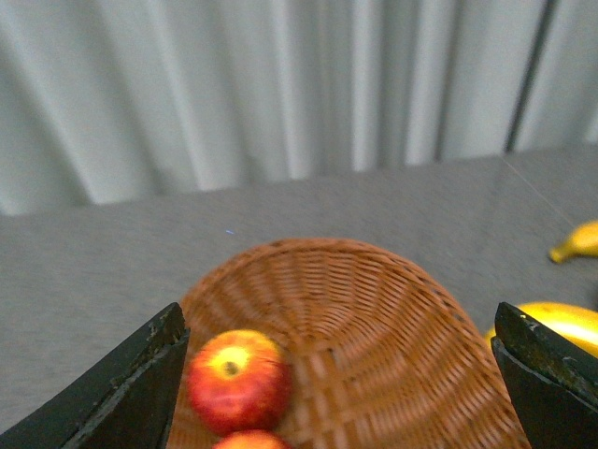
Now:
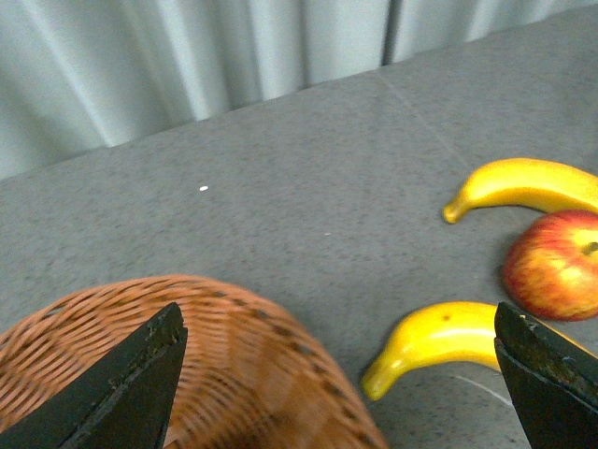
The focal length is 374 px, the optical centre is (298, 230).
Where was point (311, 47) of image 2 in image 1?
[448, 132]
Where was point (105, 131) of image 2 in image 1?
[291, 168]
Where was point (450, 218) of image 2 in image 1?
[556, 257]
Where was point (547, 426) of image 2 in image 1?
on the gripper
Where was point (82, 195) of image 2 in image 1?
[272, 205]
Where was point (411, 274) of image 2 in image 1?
[517, 290]
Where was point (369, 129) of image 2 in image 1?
[490, 193]
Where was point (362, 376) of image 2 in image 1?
hidden
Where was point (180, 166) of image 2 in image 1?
[341, 197]
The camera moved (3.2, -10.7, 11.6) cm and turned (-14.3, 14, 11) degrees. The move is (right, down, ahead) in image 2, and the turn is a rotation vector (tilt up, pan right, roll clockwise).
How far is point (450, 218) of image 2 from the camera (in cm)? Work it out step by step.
In image 1: (556, 257)
Lens distortion: small
Corrected for the turn = (556, 257) rotated by (14.3, -14, -11) degrees = (435, 128)
Shift in y = 128 − 218 = -90 px
Pixels from centre = 128 − 230 = -102 px
Depth = (focal length × move down − pixels from centre × move ahead) ÷ shift = (374 × (-10.7) − (-102) × 11.6) ÷ (-90) = (-4001.8 − (-1183.2)) ÷ (-90) = -2818.6 ÷ (-90) = 31.3 cm
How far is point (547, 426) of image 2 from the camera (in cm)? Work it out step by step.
In image 1: it moves with the camera, so can't triangulate
Estimated depth ≈ 8.0 cm
